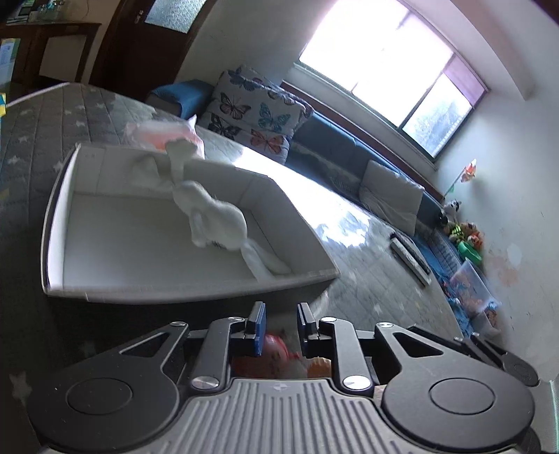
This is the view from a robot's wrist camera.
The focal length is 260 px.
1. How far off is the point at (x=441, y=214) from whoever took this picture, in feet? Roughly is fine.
Roughly 7 feet.
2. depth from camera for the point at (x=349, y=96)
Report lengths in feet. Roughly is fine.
Roughly 7 feet.
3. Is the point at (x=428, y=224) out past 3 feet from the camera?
Yes.
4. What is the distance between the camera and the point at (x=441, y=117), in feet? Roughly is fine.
Roughly 8 feet.
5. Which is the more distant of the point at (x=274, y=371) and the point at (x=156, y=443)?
The point at (x=274, y=371).
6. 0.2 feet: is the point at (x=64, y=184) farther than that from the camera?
Yes.
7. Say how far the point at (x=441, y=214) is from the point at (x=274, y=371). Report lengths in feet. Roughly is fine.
Roughly 8 feet.
